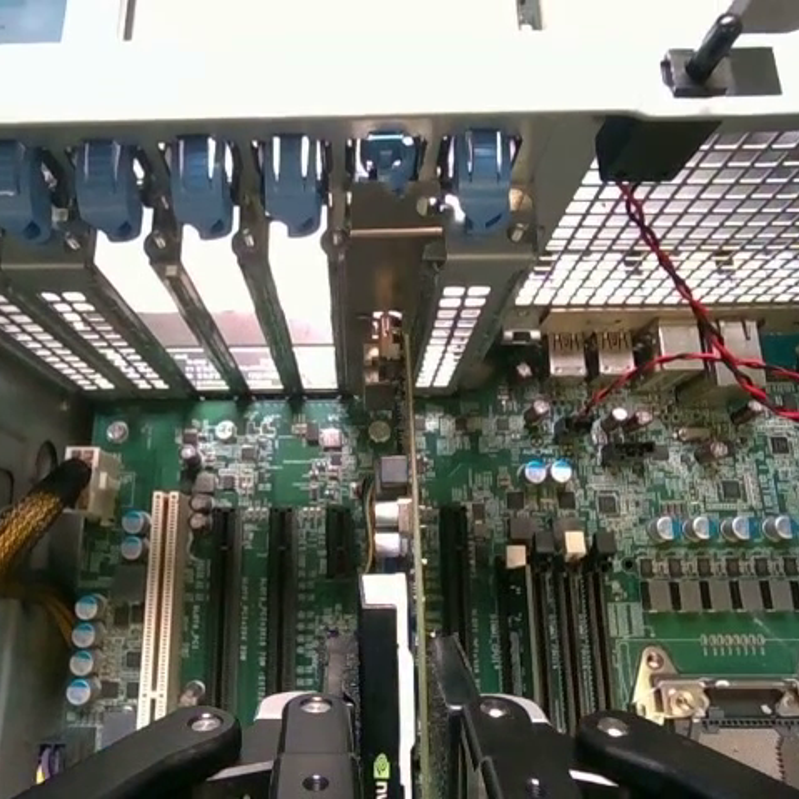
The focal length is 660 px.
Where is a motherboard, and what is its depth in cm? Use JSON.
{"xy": [659, 561], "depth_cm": 23.3}
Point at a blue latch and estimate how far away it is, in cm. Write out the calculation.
Pixel: (14, 190)
Endpoints: (15, 142), (15, 236)
Span in pixels = 236 - 142 = 94 px
Actual span ≈ 1.9 cm
Depth = focal length · actual span / span in pixels = 660 · 1.9 / 94 = 13.3 cm
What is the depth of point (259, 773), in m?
0.102
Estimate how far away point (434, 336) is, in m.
0.190
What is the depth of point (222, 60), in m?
0.113
